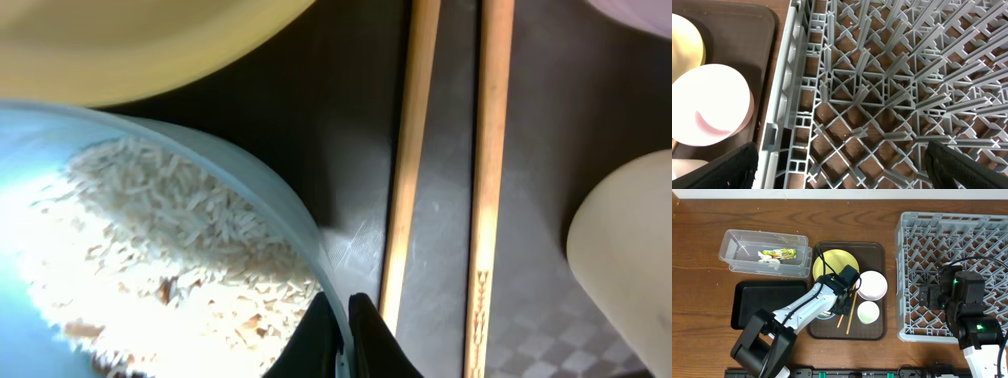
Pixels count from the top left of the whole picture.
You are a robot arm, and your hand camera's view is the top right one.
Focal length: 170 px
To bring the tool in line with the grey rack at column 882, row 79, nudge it right.
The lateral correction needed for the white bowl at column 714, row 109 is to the left.
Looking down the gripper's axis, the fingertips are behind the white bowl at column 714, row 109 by 17.2 cm.
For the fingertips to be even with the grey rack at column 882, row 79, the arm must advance 21.3 cm.
